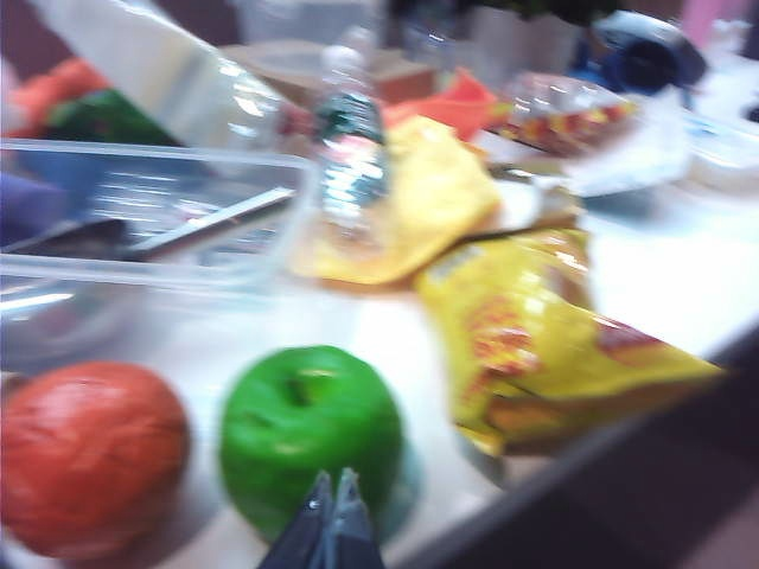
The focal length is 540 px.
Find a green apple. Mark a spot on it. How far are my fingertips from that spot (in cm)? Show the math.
Where the fingertips would meet: at (336, 501), depth: about 9.5 cm
Green apple: at (311, 415), depth: about 20.2 cm
Forward = object depth - fingertip depth = 20.2 - 9.5 = 10.7 cm
Right of the fingertips: about -2.0 cm
Down from the fingertips: about 1.1 cm
Distance = sqrt(forward^2 + right^2 + down^2) = sqrt(10.7^2 + (-2.0)^2 + 1.1^2) = 10.9 cm
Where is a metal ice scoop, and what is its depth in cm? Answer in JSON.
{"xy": [179, 231], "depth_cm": 31.9}
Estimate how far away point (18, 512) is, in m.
0.189
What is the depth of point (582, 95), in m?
0.593
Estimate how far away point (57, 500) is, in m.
0.188
